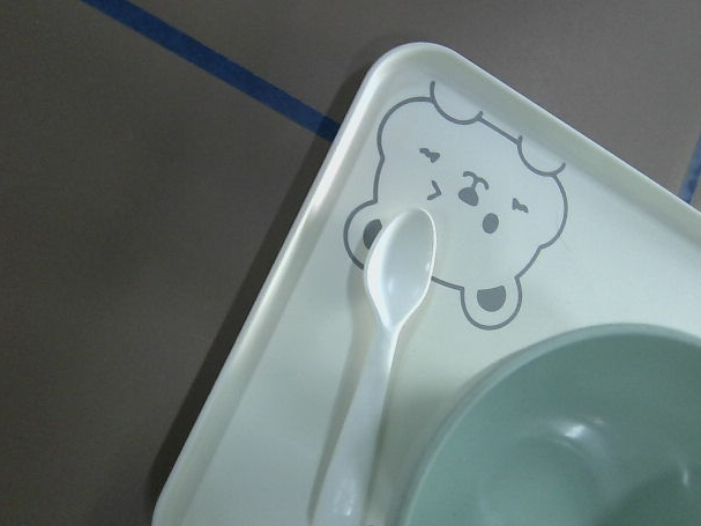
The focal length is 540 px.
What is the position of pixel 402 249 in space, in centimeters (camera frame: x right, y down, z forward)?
(2.4, -0.6, 24.9)

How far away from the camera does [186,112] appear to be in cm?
23.2

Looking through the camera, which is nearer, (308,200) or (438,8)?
(308,200)

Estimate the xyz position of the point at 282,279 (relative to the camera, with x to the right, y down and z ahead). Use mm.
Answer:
(-30, 7, 238)

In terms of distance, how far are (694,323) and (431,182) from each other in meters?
0.181

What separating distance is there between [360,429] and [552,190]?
0.516ft

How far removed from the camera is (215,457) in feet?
0.756

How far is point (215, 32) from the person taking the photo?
23.6 centimetres

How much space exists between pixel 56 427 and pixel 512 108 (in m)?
0.254

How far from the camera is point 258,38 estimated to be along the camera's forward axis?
0.241 m

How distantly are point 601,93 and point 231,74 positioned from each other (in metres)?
0.197

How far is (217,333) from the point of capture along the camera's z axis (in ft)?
0.767

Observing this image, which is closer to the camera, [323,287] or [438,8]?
[323,287]

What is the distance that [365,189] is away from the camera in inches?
9.95

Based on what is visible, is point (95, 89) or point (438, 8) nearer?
point (95, 89)

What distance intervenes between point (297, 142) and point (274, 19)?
5.6 centimetres

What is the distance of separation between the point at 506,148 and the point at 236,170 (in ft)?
0.447

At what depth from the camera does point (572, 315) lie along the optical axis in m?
0.286

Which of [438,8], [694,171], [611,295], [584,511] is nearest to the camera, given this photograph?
[584,511]

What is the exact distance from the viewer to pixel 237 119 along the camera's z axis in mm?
238

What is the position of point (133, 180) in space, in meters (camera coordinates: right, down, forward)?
(-0.091, -0.035, 0.226)

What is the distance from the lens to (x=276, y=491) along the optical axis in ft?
0.780

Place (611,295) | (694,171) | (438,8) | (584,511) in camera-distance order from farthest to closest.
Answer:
(694,171), (611,295), (438,8), (584,511)
